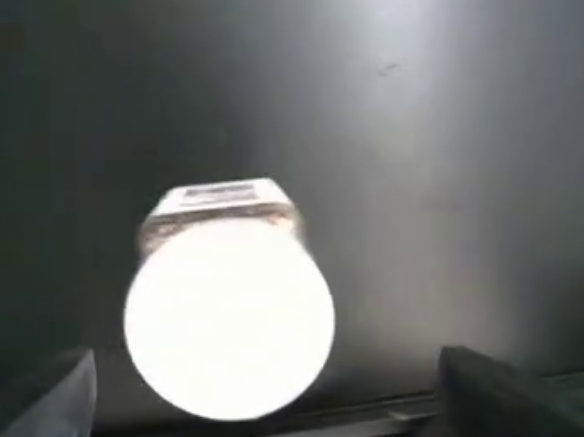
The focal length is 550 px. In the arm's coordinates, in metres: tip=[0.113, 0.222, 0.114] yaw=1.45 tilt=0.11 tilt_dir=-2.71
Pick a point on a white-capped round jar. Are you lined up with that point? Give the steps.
White-capped round jar: pixel (231, 315)
Going straight down, the gripper lands at: (270, 335)
Offset right in the image ≈ -0.010 m
Offset up in the image ≈ 0.005 m
Image right, in the arm's axes = (cos(yaw), sin(yaw)) = (cos(1.45), sin(1.45)) = (0.121, 0.993)
Image up, in the arm's axes = (-sin(yaw), cos(yaw)) = (-0.993, 0.121)
Move = offset right × image right + offset up × image up = -0.010 × (0.121, 0.993) + 0.005 × (-0.993, 0.121) = (-0.006, -0.009) m
Goal = tip + move = (0.113, 0.222) + (-0.006, -0.009) = (0.107, 0.213) m
Distance to move = √((-0.006)² + (-0.009)²) = 0.011 m
Lined up (within 0.02 m)? 0.011 < 0.02, so yes
